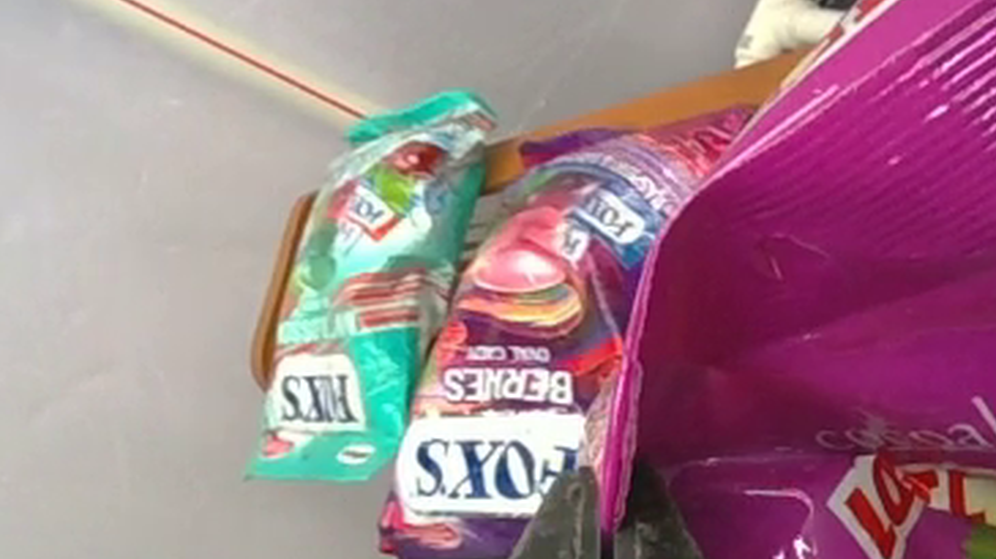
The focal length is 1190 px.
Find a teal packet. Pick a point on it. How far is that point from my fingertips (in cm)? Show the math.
Where the fingertips would meet: pixel (609, 491), depth ~ 14.9 cm
Teal packet: pixel (353, 298), depth ~ 45.5 cm
Forward = object depth - fingertip depth = 45.5 - 14.9 = 30.6 cm
Right of the fingertips ~ -10.2 cm
Down from the fingertips ~ -3.5 cm
Total distance = sqrt(forward**2 + right**2 + down**2) = sqrt(30.6**2 + (-10.2)**2 + (-3.5)**2) = 32.4 cm
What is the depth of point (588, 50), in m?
0.805
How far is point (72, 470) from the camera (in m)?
0.731
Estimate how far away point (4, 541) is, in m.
0.726
